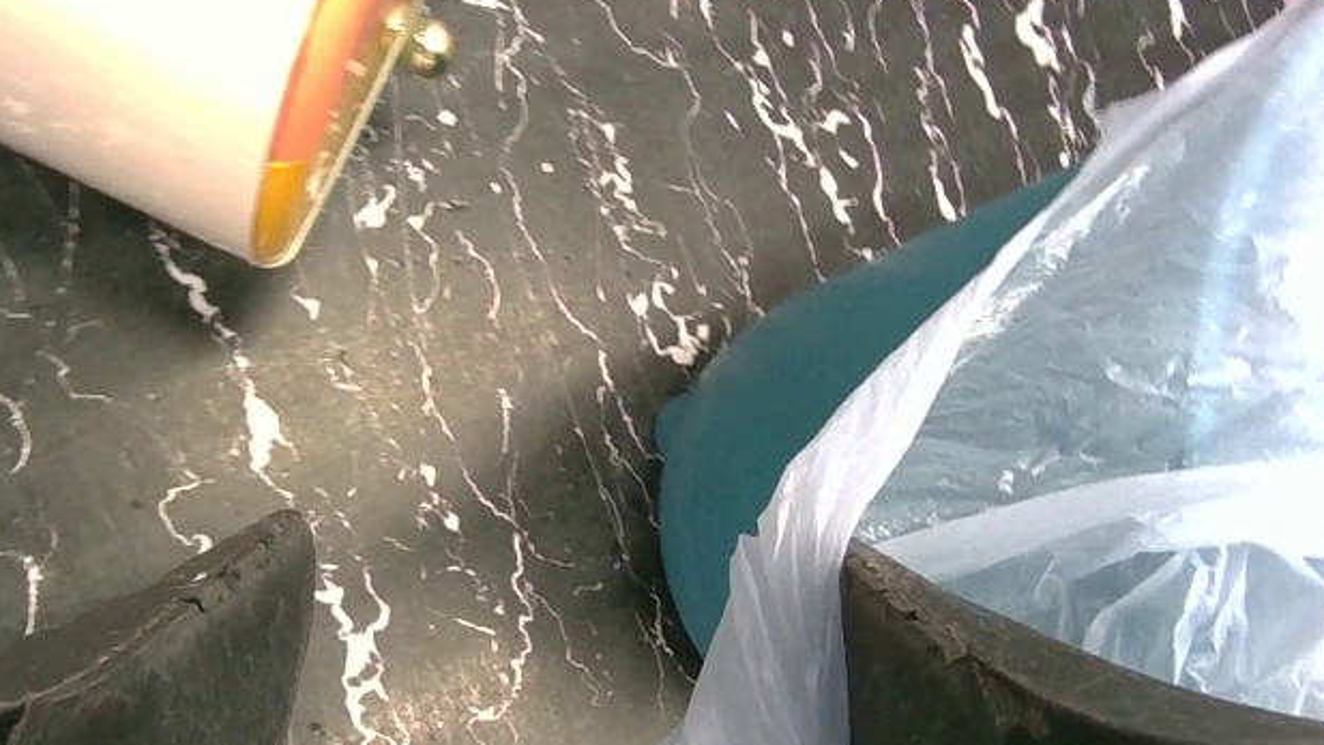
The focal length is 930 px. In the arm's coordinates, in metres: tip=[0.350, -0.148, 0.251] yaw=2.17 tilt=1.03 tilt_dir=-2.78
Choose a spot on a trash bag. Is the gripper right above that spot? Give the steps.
Trash bag: pixel (1260, 239)
Spot straight below the gripper: (335, 530)
Gap right in the picture: about 0.123 m
Gap up in the picture: about 0.053 m
Picture right, in the arm's axes = (cos(yaw), sin(yaw)) = (cos(2.17), sin(2.17)) = (-0.564, 0.826)
Picture up, in the arm's axes = (-sin(yaw), cos(yaw)) = (-0.826, -0.564)
Move = gap right * picture right + gap up * picture up = 0.123 * (-0.564, 0.826) + 0.053 * (-0.826, -0.564) = (-0.113, 0.072) m
New position = tip + move = (0.350, -0.148) + (-0.113, 0.072) = (0.237, -0.076) m
Distance to move = sqrt((-0.113)^2 + 0.072^2) = 0.134 m
Lined up (within 0.02 m)? 0.134 >= 0.02, so no
